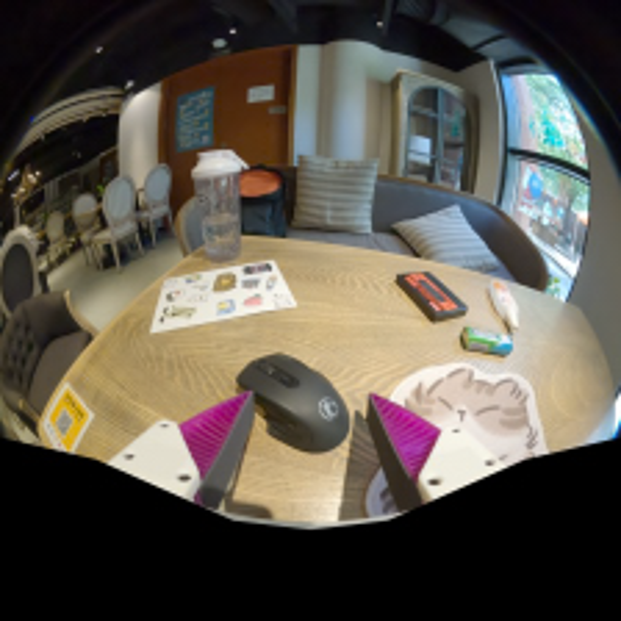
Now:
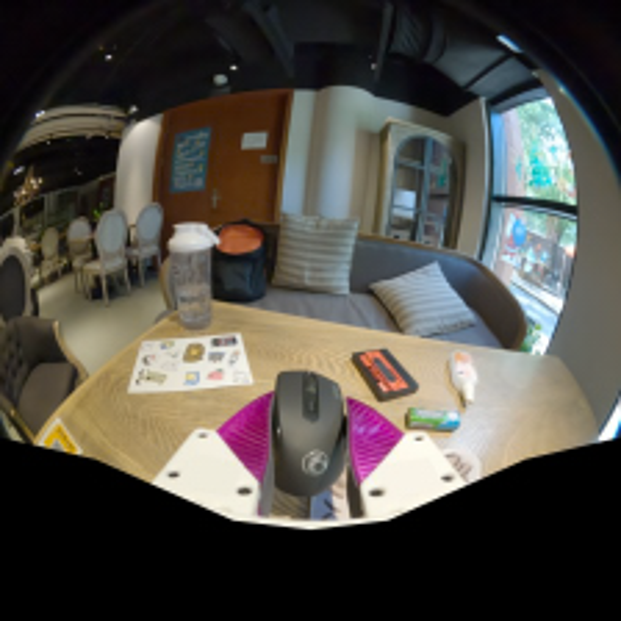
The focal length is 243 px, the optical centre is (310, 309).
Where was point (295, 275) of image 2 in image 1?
[316, 215]
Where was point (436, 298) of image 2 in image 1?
[460, 238]
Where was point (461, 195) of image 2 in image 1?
[476, 145]
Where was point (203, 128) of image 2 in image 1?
[206, 88]
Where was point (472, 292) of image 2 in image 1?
[494, 237]
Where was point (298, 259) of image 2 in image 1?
[318, 199]
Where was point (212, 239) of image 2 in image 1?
[240, 164]
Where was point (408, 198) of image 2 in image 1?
[424, 144]
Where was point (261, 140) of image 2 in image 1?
[268, 92]
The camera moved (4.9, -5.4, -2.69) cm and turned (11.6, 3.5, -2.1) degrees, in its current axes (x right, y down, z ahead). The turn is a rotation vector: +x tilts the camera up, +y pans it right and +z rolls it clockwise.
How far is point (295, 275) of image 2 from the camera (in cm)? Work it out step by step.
Same point in image 1: (316, 215)
Lens distortion: small
With the camera's turn undone = (316, 215) rotated by (-11.6, -3.5, 2.1) degrees = (304, 268)
Parallax in x = 304 - 295 = 9 px, too small to triangulate
Estimated depth ≈ 130.7 cm
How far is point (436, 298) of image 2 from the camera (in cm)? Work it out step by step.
Same point in image 1: (460, 238)
Lens distortion: too large to triangulate
Estimated depth ≈ 113.8 cm
